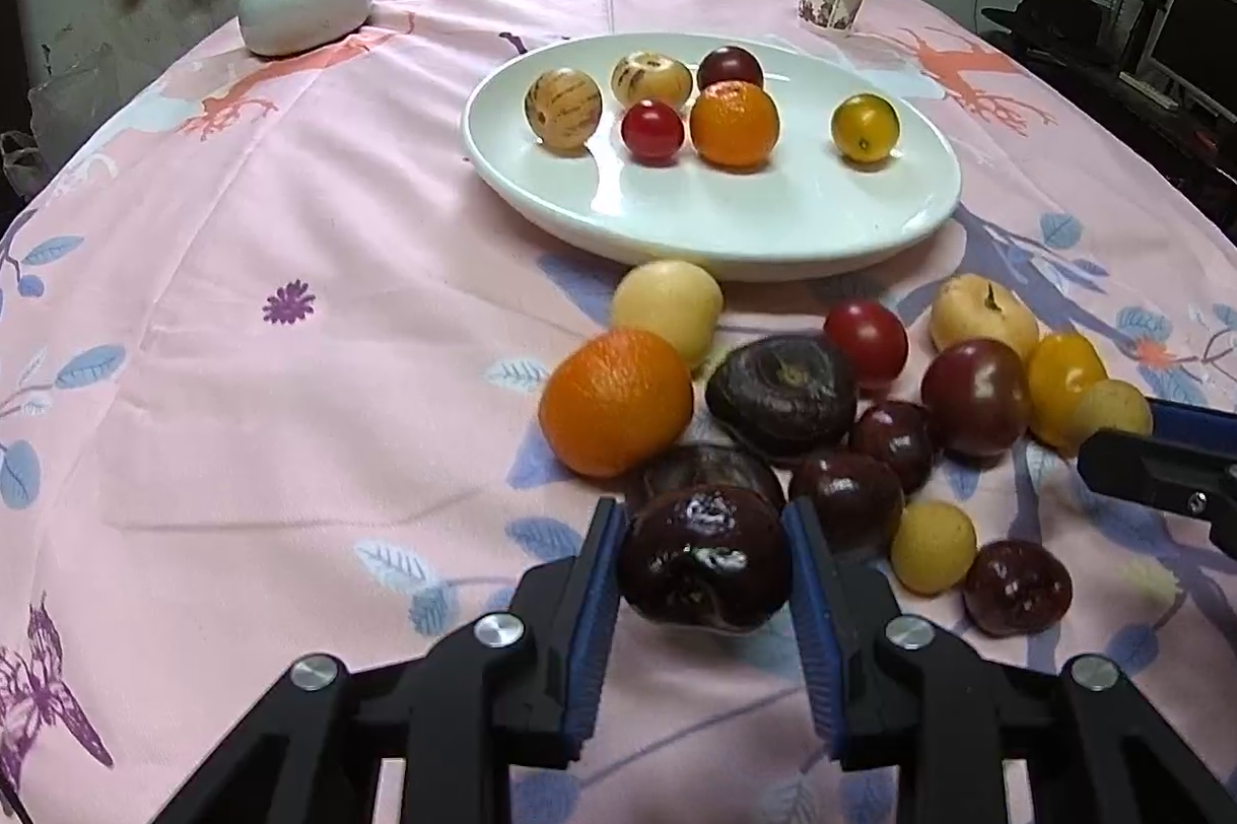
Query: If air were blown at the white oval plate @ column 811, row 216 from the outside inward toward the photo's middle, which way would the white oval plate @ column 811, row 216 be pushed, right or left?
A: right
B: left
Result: B: left
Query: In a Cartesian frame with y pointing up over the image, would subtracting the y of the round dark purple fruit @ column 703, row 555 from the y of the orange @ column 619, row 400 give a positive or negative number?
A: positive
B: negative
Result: A: positive
